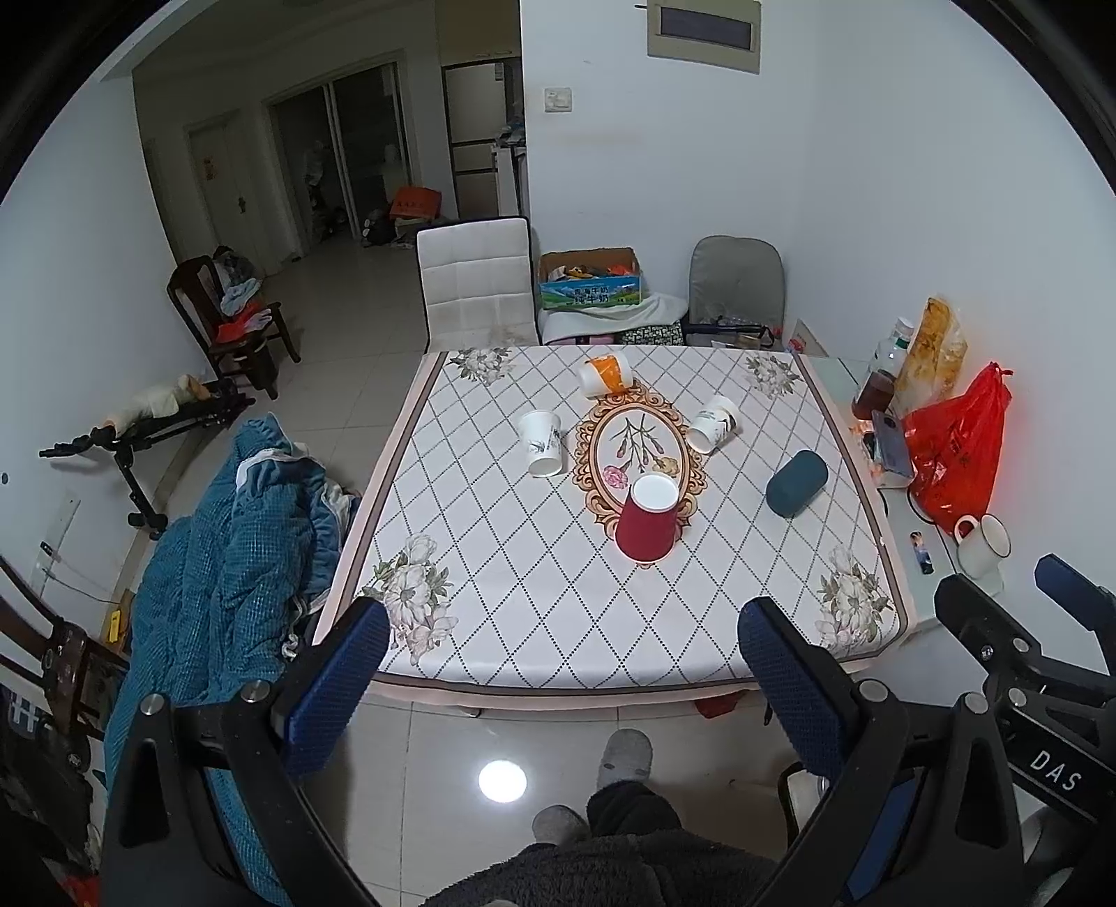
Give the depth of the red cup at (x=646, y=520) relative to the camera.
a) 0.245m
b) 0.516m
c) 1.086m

b

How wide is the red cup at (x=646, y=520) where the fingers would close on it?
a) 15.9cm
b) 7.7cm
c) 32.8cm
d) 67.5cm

b

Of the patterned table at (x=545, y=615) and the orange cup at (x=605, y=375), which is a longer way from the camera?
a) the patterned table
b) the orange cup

b

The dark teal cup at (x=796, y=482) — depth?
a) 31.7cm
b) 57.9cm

b

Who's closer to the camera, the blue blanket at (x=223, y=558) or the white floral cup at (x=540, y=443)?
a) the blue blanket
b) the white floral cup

b

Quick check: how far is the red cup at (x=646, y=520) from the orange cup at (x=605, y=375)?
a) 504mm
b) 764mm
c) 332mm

c

